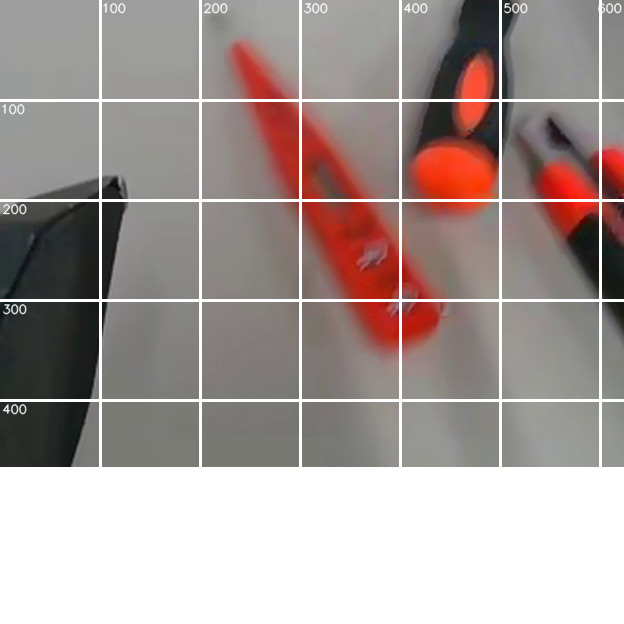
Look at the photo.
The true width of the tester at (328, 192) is 1.7 centimeters.
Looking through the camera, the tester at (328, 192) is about 19.4 centimeters away.
